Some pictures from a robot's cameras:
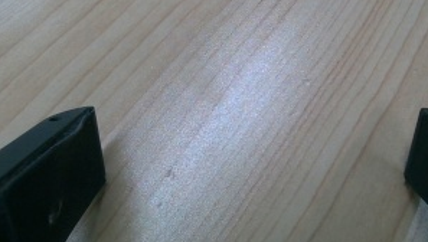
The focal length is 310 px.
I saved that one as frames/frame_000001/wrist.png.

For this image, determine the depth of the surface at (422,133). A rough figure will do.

It's 8 cm away.

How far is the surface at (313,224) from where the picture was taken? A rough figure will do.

Maybe 9 cm.

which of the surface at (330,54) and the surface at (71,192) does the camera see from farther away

The more distant is the surface at (330,54).

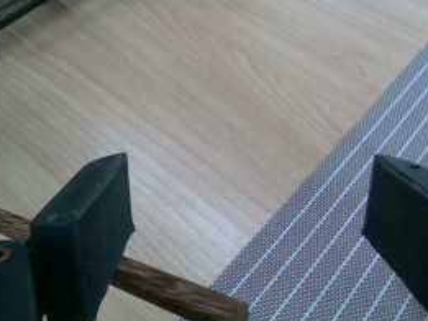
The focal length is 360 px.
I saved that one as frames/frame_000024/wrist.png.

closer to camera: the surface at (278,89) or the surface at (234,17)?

The surface at (278,89) is closer.

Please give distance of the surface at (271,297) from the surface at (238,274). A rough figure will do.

Close to 2 cm.

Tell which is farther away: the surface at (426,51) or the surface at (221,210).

The surface at (426,51) is further away.

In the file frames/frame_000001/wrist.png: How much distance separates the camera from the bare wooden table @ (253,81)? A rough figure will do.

Looks like 11 cm.

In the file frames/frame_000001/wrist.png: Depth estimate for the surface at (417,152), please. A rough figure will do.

The surface at (417,152) sits about 8 cm away.

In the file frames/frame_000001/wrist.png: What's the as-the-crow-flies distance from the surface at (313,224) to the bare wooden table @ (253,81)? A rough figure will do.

Approximately 5 cm.

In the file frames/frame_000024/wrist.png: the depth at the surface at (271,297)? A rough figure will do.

About 20 cm from the camera.

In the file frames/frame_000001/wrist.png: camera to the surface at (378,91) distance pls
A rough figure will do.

Roughly 11 cm.

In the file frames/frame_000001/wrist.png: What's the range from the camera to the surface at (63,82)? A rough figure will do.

Estimated at 11 cm.

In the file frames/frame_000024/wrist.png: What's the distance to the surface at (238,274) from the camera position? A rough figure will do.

Close to 21 cm.

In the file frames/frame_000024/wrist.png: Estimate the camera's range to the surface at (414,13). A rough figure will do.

Depth: 34 cm.

